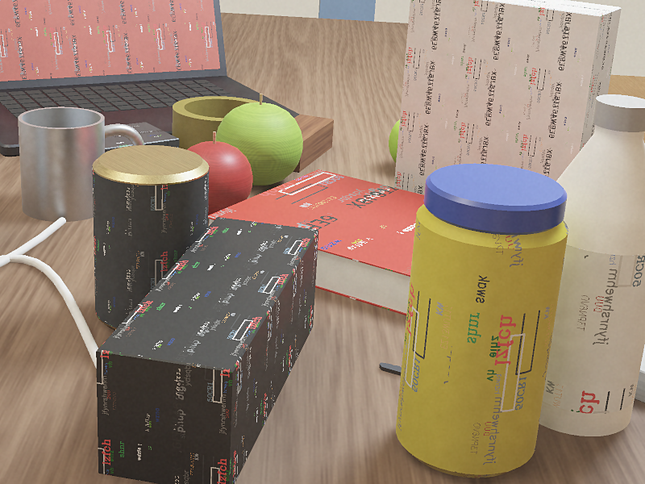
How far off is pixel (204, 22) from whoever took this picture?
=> I'd say 1.344 m.
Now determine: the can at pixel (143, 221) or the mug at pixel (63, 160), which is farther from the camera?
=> I think the mug.
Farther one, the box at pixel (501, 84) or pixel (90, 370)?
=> The box at pixel (501, 84) is deeper.
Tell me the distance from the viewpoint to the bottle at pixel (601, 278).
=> Approximately 0.572 m.
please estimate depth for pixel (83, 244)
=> Maybe 0.833 m.
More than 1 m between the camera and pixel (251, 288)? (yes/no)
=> No.
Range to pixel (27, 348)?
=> Close to 0.667 m.
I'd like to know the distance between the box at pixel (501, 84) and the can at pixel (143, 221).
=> Around 0.351 m, point to point.
